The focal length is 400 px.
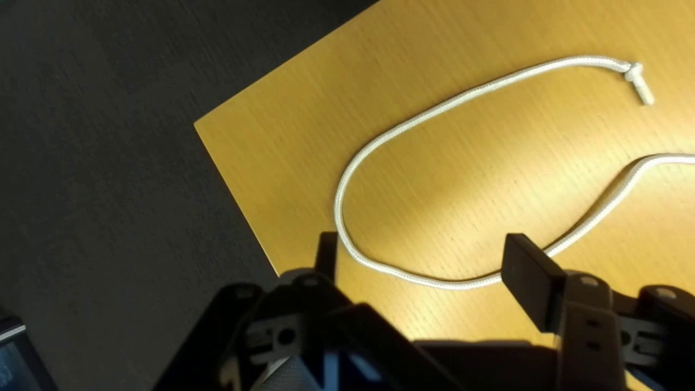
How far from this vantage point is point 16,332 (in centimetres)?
151.6

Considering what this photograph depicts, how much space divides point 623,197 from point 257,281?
1203 millimetres

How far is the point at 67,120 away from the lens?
4.526ft

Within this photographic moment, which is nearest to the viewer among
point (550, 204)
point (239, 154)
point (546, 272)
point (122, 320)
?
point (546, 272)

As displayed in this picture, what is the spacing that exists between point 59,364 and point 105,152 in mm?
852

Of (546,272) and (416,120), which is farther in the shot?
(416,120)

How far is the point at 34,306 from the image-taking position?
1.508m

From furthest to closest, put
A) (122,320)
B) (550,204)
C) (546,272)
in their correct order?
(122,320) → (550,204) → (546,272)

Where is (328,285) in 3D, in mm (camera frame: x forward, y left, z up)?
(119, 6, -26)

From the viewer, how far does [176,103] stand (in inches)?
51.38

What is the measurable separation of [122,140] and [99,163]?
0.412 feet

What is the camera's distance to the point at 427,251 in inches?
11.79

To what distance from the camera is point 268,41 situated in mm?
1233

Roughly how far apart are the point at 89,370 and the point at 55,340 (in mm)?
175

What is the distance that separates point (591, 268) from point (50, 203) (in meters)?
1.698

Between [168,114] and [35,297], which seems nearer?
[168,114]

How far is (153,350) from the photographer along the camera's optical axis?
1.444 m

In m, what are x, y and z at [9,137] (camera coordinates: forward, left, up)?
(1.429, 1.217, 0.216)

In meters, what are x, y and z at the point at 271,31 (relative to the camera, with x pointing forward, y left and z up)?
(1.227, 0.241, 0.513)

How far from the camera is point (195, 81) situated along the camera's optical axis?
128.6 centimetres

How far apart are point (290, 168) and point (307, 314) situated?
20.9 cm

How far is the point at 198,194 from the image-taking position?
52.32 inches

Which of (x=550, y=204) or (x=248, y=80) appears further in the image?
(x=248, y=80)
